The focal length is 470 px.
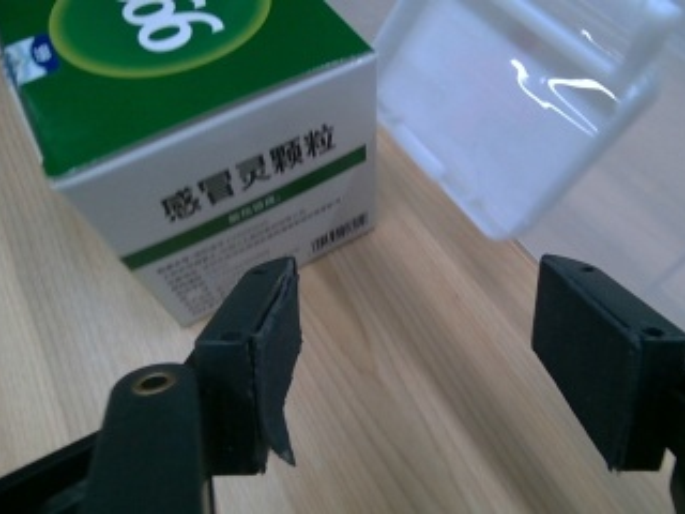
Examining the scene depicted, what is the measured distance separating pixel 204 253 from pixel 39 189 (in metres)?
0.102

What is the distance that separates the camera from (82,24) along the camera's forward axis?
0.117 metres

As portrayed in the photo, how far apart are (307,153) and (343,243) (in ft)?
0.172

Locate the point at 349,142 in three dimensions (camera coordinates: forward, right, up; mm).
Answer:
(129, 2, 32)

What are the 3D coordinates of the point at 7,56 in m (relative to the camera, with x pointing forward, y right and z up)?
(0.113, -0.077, 0.046)

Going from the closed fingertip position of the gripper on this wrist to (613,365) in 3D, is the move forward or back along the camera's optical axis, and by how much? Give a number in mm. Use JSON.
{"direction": "back", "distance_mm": 40}

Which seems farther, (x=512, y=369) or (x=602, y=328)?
(x=512, y=369)

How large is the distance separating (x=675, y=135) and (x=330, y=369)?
0.585ft

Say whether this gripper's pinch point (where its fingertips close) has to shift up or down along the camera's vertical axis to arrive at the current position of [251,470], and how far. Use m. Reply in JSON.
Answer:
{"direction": "down", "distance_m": 0.027}

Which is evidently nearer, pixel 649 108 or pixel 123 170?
pixel 123 170

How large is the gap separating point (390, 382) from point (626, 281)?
0.303 feet

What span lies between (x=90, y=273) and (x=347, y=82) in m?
0.117

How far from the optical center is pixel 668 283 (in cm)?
15.7

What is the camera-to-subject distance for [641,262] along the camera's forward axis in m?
0.162

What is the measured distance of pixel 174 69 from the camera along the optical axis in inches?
4.25

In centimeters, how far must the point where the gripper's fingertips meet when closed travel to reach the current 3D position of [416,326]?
4.7

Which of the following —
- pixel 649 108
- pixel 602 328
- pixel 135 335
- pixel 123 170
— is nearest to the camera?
pixel 602 328

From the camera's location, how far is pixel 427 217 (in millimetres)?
176

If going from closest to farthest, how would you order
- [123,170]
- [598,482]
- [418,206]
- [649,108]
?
[123,170]
[598,482]
[418,206]
[649,108]

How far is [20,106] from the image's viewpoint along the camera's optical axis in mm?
105

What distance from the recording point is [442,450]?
0.135 meters

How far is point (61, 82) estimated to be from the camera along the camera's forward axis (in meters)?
0.107

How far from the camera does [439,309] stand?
15.7 cm

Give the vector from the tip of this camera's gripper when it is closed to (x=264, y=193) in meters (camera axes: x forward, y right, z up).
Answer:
(0.016, -0.038, 0.024)

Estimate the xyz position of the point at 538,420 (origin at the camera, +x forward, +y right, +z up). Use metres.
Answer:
(0.137, 0.060, -0.050)

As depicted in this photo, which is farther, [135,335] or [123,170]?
[135,335]

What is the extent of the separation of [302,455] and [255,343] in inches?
3.17
